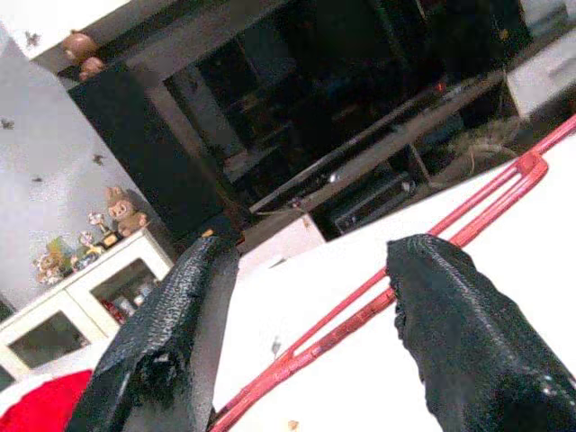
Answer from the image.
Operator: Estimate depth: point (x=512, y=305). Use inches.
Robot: 2.7 inches
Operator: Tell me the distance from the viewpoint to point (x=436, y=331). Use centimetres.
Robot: 7.8 centimetres
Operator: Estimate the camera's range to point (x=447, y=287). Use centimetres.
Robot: 7.6 centimetres
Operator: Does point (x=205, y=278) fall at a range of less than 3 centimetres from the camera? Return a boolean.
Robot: False
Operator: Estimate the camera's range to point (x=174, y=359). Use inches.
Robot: 2.4 inches
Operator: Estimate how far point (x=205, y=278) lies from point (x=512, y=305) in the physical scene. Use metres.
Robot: 0.061 metres
